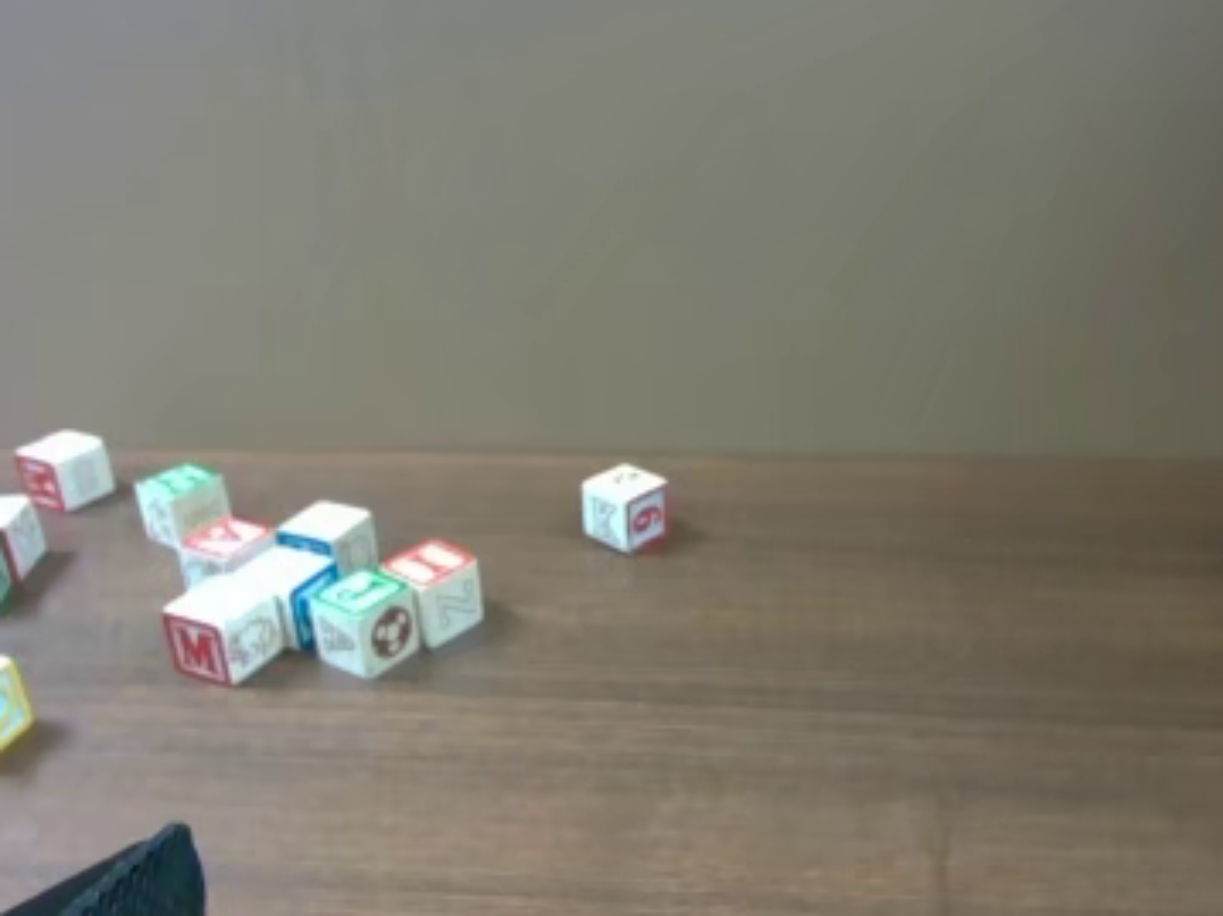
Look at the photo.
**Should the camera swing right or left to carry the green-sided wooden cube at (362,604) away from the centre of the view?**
right

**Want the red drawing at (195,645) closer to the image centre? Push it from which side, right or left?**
left

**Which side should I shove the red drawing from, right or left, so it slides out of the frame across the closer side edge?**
right

